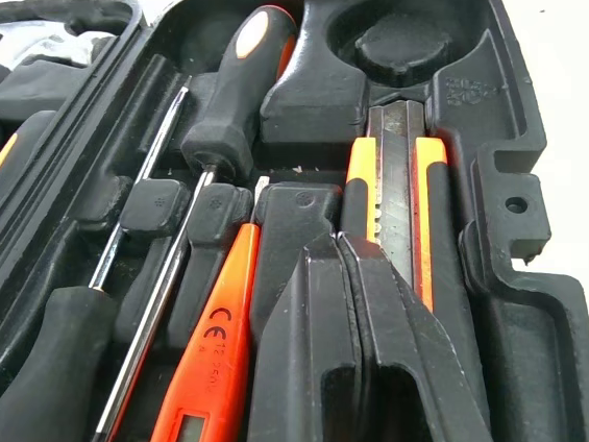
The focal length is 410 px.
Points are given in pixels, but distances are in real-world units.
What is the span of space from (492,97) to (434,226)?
5.1 cm

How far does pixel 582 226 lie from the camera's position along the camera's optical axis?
125 mm

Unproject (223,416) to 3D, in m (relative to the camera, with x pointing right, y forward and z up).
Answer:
(-0.015, 0.088, -0.042)

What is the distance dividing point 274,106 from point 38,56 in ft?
0.42

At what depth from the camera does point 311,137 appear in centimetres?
13.7

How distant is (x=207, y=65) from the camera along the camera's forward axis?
0.18 meters

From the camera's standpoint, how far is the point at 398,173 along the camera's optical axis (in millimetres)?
121

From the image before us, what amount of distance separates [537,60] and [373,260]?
144 millimetres

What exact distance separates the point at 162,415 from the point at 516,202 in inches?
3.82

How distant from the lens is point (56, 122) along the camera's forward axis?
149 mm

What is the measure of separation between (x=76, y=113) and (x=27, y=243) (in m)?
0.06

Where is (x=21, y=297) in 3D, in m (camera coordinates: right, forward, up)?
(-0.077, 0.116, -0.022)

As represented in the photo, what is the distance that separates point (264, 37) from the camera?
0.16 metres

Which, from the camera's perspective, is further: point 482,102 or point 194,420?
point 482,102

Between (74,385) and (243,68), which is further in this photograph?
(243,68)

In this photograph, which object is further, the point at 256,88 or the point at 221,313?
the point at 256,88

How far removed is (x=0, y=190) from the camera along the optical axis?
0.442 ft

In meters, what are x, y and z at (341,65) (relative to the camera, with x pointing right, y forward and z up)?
(0.017, 0.151, 0.057)

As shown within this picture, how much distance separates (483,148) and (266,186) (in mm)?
63

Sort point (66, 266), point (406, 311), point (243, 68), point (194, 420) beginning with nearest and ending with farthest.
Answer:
1. point (406, 311)
2. point (194, 420)
3. point (66, 266)
4. point (243, 68)

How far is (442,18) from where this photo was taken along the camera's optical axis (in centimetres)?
16.4

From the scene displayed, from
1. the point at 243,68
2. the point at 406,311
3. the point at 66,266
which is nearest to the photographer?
the point at 406,311

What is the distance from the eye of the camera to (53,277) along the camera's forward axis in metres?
0.12
